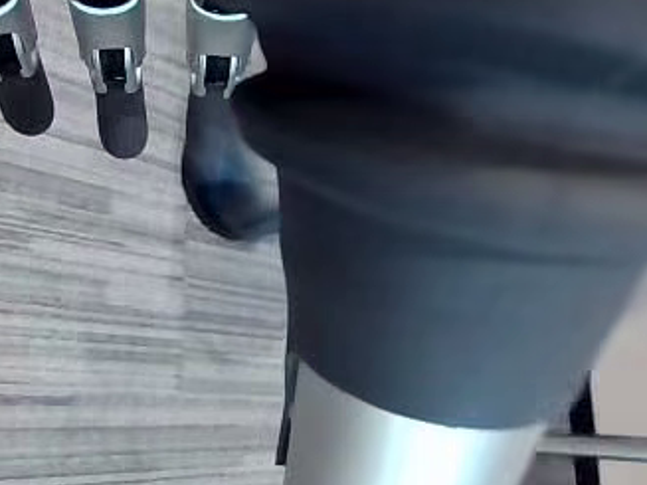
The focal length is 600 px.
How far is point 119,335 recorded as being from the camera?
634 millimetres

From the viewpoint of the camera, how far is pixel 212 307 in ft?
2.43

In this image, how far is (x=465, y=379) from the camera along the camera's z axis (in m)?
0.08

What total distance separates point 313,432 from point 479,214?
4.4 cm

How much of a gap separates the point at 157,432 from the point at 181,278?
0.18 meters

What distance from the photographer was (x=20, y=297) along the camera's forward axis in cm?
55.5

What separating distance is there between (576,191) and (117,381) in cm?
63.6

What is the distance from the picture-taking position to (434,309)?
72mm

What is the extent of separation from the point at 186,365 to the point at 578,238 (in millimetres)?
678

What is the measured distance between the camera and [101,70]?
150 millimetres

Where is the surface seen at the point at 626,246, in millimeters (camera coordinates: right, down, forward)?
(30, 0, 66)

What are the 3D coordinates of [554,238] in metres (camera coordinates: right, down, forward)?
(0.023, 0.000, 0.064)

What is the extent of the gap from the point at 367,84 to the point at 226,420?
0.72 metres

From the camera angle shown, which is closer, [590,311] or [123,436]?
[590,311]

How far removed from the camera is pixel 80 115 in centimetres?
62.9

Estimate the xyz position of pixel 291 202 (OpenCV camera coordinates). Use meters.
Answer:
(-0.004, -0.005, 0.072)

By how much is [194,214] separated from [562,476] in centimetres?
114.3

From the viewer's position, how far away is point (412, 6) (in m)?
0.06

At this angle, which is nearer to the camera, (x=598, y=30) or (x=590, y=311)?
(x=598, y=30)

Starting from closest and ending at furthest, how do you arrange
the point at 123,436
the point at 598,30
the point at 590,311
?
the point at 598,30 < the point at 590,311 < the point at 123,436

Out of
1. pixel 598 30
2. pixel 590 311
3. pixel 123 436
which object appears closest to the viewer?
pixel 598 30

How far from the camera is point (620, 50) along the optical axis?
5.6 centimetres
